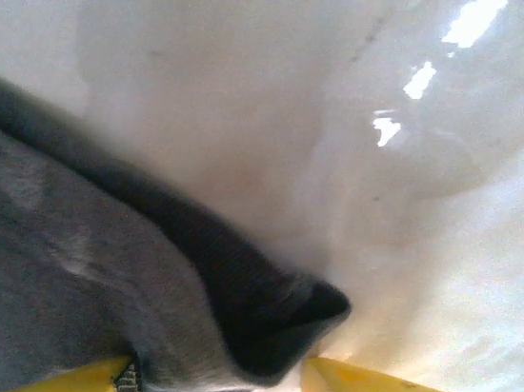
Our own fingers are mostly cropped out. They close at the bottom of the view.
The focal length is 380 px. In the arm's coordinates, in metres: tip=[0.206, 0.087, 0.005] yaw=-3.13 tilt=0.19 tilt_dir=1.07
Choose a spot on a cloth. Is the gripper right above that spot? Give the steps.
Cloth: pixel (38, 257)
Where the gripper would land: (221, 373)
Gap right in the picture ~ -0.038 m
Gap up in the picture ~ 0.034 m
Picture right, in the arm's axes = (cos(yaw), sin(yaw)) = (cos(-3.13), sin(-3.13)) = (-1.000, -0.012)
Picture up, in the arm's axes = (-sin(yaw), cos(yaw)) = (0.012, -1.000)
Move = gap right * picture right + gap up * picture up = -0.038 * (-1.000, -0.012) + 0.034 * (0.012, -1.000) = (0.038, -0.034) m
Goal = tip + move = (0.206, 0.087) + (0.038, -0.034) = (0.244, 0.053) m
Distance to move = sqrt(0.038**2 + (-0.034)**2) = 0.051 m
Lined up (within 0.02 m)? 0.051 >= 0.02, so no
